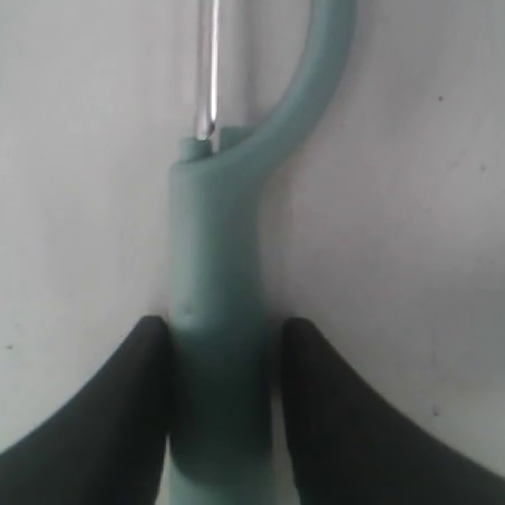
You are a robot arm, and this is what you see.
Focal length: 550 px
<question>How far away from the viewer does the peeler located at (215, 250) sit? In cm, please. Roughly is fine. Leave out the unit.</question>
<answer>10</answer>
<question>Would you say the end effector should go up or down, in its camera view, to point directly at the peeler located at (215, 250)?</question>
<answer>up</answer>
